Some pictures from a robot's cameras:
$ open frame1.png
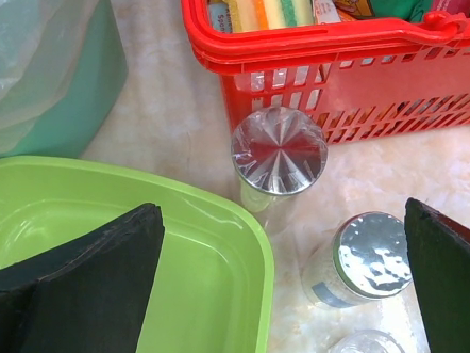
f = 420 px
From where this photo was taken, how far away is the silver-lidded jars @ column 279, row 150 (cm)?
29.2 cm
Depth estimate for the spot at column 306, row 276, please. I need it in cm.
38.4 cm
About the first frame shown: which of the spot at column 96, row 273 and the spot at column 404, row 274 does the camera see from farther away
The spot at column 404, row 274
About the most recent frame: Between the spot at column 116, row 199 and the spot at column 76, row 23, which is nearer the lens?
The spot at column 76, row 23
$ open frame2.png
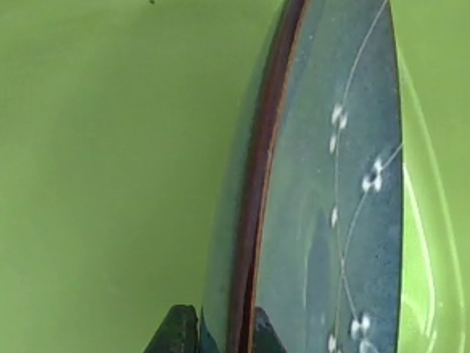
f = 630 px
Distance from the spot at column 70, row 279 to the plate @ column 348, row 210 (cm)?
11.0 cm
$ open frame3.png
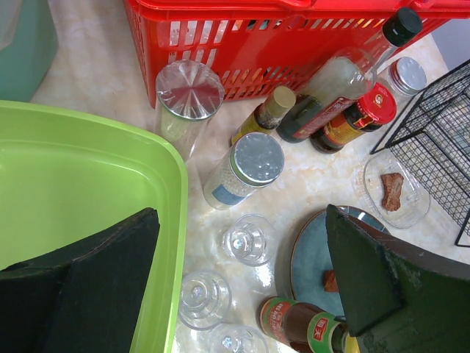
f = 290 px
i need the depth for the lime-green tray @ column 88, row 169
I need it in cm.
37.6 cm
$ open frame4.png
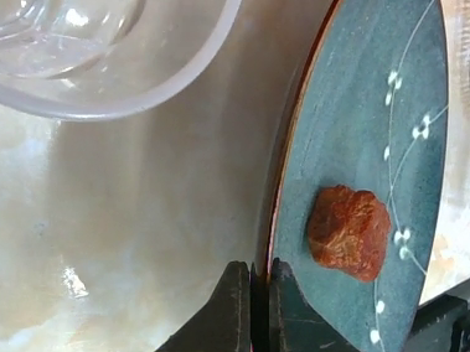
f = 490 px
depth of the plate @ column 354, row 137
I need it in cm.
21.4 cm
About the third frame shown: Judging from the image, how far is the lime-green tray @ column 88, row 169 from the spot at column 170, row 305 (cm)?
20.8 cm
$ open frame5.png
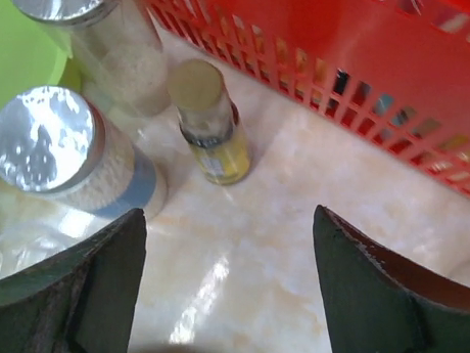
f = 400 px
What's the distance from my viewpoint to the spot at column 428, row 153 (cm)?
28.2 cm
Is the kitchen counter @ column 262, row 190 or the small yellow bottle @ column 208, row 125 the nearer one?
The small yellow bottle
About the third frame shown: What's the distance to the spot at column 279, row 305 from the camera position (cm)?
35.7 cm
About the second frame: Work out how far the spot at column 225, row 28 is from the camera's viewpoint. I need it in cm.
27.6 cm
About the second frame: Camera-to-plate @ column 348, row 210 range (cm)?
22.1 cm
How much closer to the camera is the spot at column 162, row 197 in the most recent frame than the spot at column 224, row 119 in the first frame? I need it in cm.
14.2 cm
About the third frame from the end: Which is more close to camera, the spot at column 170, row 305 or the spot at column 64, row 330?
The spot at column 64, row 330
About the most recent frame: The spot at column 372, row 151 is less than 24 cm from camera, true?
No
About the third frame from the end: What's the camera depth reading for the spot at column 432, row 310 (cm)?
6.4 cm
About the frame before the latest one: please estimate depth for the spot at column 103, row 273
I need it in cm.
16.4 cm
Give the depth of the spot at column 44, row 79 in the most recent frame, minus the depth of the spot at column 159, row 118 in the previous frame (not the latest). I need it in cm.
20.3 cm
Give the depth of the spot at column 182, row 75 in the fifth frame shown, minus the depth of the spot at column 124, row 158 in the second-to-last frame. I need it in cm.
3.7 cm
